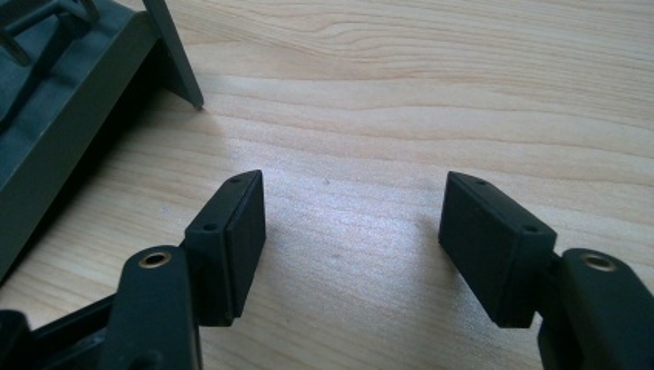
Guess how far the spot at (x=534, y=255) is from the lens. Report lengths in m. 0.064 m.
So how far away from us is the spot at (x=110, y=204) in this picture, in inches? 4.5 in.
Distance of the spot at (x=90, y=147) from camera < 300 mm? Yes.
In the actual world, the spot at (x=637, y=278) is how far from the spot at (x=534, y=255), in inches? 0.6 in.
